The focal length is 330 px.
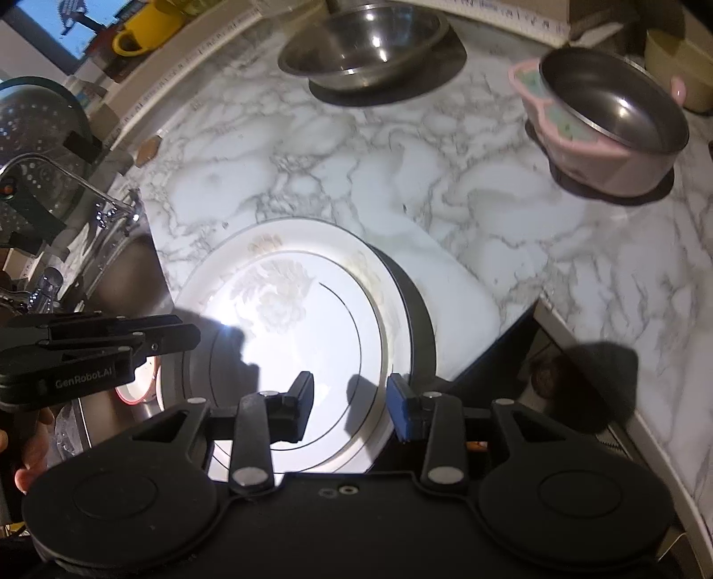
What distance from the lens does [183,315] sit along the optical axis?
0.836ft

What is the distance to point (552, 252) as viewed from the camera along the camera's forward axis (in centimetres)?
20.2

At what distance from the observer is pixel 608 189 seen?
6.88 inches

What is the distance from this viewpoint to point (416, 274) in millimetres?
233

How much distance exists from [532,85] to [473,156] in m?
0.086

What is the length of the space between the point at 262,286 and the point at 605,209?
10.96 inches

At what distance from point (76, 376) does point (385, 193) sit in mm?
252

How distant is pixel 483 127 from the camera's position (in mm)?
252

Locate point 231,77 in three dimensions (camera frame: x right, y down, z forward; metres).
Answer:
(-0.202, -0.384, 0.445)

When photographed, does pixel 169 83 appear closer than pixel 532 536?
No

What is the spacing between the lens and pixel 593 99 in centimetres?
18.3

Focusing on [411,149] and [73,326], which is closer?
[73,326]

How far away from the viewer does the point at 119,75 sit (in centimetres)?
37.0

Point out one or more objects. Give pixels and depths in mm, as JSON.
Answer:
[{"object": "faucet", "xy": [132, 210], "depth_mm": 435}]

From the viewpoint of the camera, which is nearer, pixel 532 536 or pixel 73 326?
pixel 532 536

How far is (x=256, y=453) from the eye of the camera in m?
0.064

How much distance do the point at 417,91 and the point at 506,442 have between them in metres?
0.340

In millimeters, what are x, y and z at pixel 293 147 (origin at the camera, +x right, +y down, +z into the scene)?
(-59, -163, 320)
